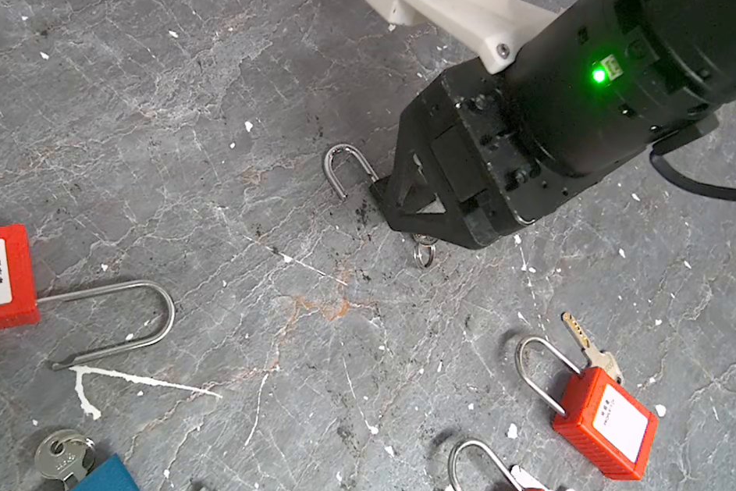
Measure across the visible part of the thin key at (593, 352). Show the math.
True size ≈ 4.4 cm
Edges: (567, 327), (622, 379)
Size in the image = √((622 - 567)² + (379 - 327)²) = 76 px
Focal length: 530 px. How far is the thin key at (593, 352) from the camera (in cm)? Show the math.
Depth = focal length × true size / size in the image = 530 × 4.4 / 76 = 30.7 cm
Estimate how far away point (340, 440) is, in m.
0.261
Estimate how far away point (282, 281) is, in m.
0.280
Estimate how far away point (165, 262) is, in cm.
26.5
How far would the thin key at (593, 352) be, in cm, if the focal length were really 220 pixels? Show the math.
Depth = focal length × true size / size in the image = 220 × 4.4 / 76 = 12.7 cm
